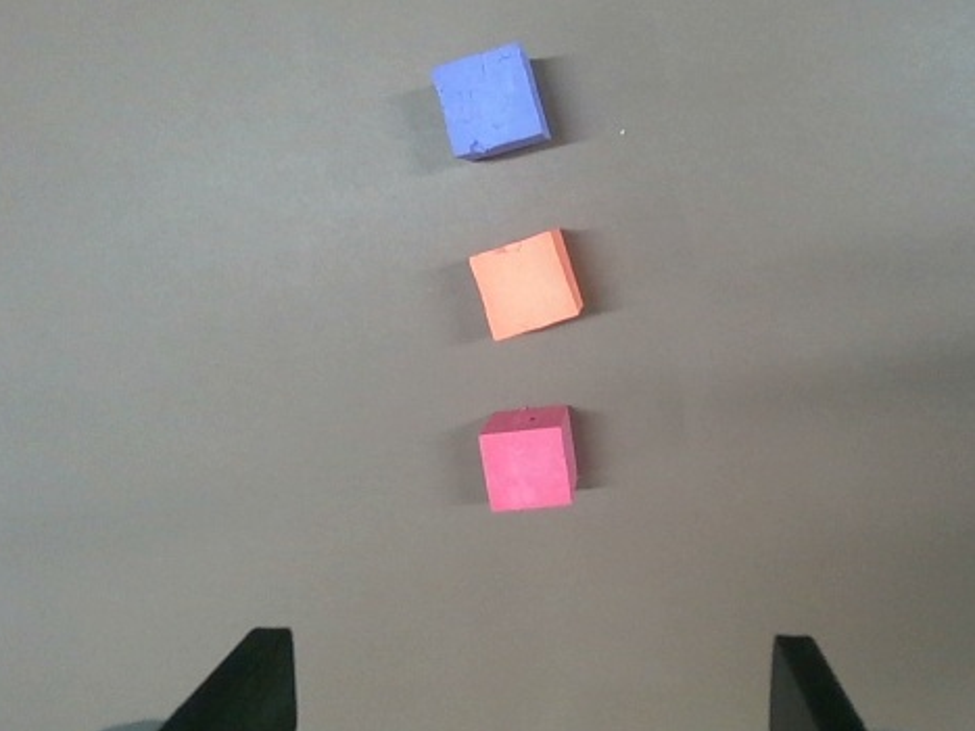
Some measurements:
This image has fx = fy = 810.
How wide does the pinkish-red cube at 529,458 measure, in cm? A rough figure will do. approximately 7 cm
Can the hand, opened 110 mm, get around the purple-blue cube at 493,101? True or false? true
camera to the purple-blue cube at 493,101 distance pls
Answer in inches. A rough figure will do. approximately 21 in
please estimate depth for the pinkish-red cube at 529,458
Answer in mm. approximately 578 mm
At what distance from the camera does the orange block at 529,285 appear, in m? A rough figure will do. approximately 0.57 m
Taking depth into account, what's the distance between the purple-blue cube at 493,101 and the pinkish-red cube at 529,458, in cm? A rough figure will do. approximately 24 cm
